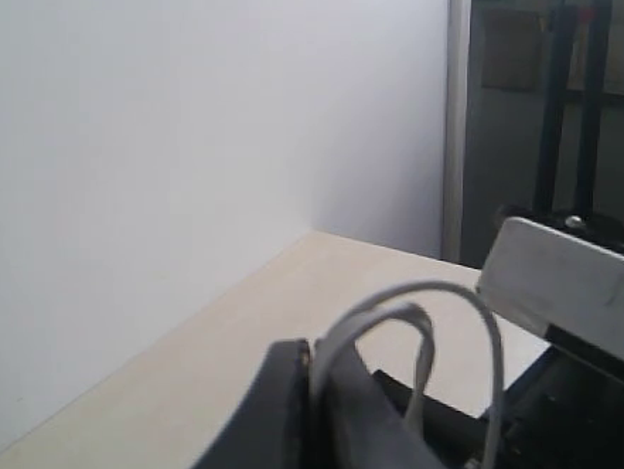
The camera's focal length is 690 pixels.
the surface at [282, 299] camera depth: 95cm
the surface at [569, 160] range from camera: 295cm
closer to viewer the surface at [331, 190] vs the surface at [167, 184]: the surface at [167, 184]
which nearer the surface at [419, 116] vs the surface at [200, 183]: the surface at [200, 183]
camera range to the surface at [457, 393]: 76cm
